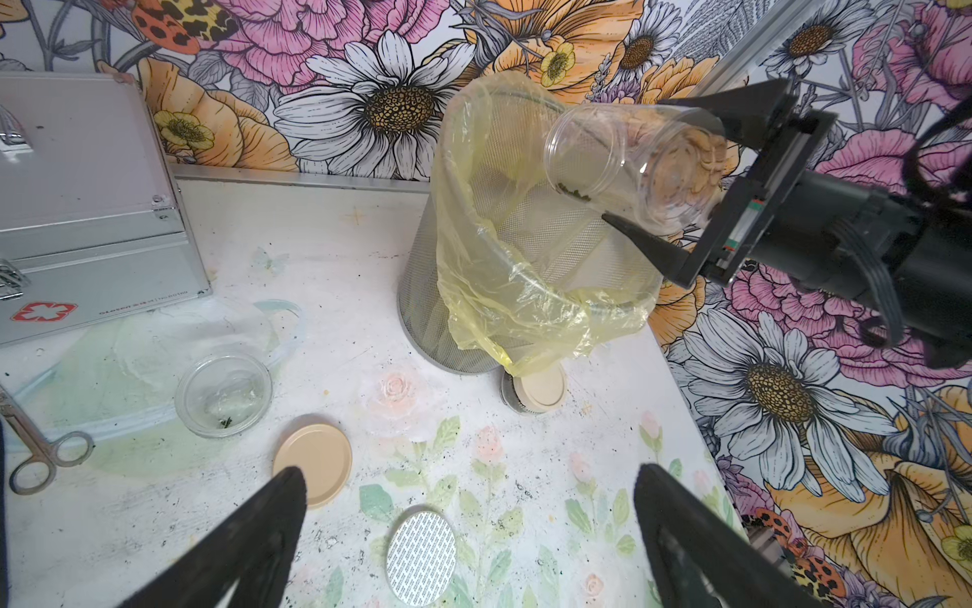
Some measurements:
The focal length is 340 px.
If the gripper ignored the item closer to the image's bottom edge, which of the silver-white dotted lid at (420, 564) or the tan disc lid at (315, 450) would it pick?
the tan disc lid

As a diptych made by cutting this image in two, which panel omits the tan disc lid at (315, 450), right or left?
right

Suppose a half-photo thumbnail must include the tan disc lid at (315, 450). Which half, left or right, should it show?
left

